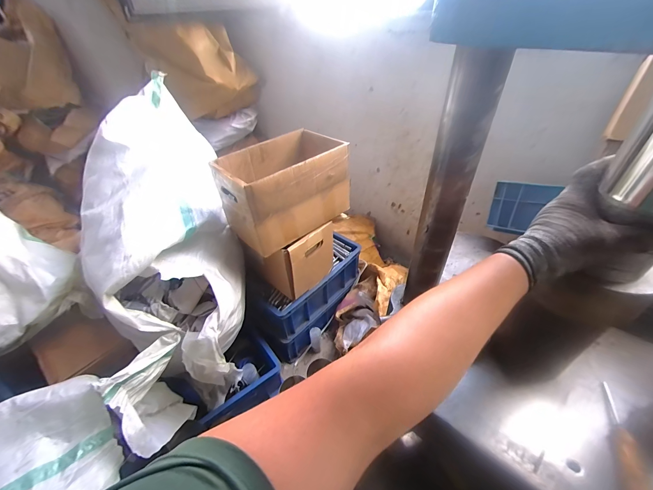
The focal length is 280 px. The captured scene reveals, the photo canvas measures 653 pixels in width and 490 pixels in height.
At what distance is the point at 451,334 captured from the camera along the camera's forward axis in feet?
0.817

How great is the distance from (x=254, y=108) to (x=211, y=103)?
11.11 inches

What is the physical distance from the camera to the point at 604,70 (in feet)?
2.213

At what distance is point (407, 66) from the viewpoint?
93.7 cm

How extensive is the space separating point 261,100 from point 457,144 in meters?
1.344

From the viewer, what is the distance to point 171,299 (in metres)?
0.697

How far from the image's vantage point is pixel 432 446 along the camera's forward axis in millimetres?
696

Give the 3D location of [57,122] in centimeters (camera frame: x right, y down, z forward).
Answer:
(-123.9, -56.4, 128.5)

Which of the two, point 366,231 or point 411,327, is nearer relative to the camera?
point 411,327

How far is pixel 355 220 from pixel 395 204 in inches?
7.79

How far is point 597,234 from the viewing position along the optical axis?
296 millimetres

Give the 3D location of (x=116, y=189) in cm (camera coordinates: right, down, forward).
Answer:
(-53.8, -14.1, 71.3)

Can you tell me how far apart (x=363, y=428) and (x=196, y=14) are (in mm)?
1367

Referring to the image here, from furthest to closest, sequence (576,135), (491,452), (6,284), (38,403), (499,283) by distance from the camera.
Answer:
(576,135) > (6,284) > (38,403) > (491,452) > (499,283)

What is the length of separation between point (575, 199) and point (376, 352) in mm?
307

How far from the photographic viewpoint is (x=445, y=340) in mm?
243

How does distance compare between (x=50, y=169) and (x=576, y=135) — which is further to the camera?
(x=50, y=169)

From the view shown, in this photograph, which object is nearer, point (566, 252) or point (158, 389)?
point (566, 252)

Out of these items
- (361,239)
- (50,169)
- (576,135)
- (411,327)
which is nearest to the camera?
(411,327)

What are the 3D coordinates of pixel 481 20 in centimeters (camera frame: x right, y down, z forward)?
(16.4, -23.8, 29.6)

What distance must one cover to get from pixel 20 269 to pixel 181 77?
0.850 m

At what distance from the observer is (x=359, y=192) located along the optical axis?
52.95 inches

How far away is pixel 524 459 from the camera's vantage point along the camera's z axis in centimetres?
41.2
